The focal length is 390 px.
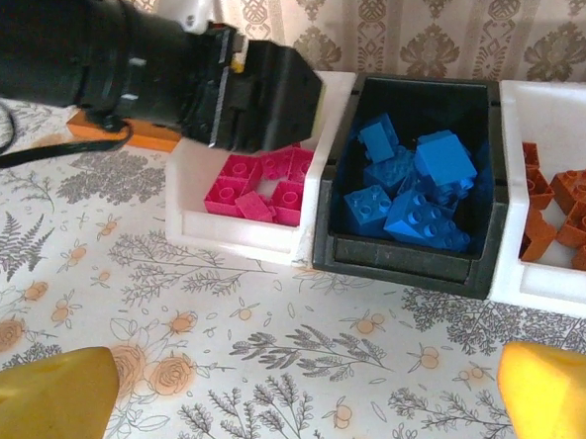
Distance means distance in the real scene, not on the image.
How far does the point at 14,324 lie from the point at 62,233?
0.092m

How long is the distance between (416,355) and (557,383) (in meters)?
0.198

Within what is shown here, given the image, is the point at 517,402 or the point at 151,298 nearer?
the point at 517,402

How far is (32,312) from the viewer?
316 mm

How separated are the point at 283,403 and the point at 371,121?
9.48 inches

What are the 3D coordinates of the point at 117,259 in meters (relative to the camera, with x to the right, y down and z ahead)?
(-0.154, 0.035, 0.342)

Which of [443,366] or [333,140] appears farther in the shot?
[333,140]

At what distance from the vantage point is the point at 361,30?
0.457 m

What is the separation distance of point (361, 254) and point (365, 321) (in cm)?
5.0

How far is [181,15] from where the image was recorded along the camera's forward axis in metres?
0.207

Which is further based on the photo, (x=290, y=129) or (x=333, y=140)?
(x=333, y=140)

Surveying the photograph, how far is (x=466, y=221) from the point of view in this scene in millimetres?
295

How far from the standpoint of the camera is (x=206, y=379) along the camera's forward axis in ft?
0.870

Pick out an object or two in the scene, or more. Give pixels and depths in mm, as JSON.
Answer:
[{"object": "orange-brown legos", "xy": [577, 193], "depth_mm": 300}, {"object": "black tray", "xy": [409, 268], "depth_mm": 263}]

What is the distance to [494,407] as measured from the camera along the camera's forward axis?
0.232 metres

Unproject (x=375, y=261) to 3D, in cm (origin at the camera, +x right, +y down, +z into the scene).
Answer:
(5.8, 2.9, 26.9)

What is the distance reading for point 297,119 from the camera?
233 millimetres

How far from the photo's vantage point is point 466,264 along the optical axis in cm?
24.9
